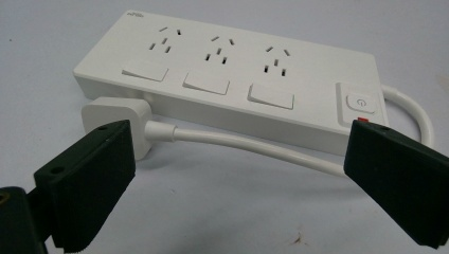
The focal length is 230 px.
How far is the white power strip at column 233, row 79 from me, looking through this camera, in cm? Approx. 16.0 centimetres
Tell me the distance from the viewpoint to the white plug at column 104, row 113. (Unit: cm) Approx. 12.9 centimetres
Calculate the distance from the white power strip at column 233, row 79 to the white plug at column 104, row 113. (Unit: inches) Approx. 3.3 inches
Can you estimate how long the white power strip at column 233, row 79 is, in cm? Approx. 21.2 centimetres
